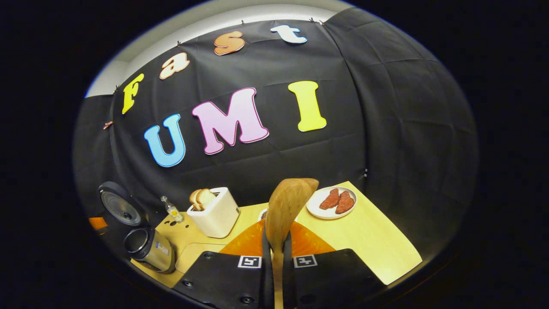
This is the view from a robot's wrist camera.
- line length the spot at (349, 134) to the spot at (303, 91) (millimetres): 403
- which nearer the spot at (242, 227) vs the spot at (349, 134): spot at (242, 227)
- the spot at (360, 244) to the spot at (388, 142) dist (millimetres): 642
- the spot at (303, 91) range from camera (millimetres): 663
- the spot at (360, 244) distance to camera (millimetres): 259
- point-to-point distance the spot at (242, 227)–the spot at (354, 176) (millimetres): 782
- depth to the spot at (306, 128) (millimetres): 712
